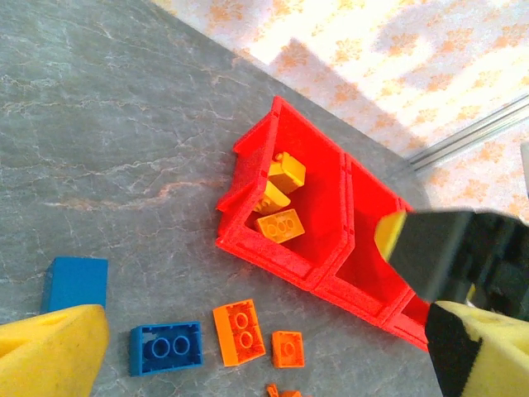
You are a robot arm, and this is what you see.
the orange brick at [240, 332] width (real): 3.7 cm
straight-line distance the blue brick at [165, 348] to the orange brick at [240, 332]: 7.2 cm
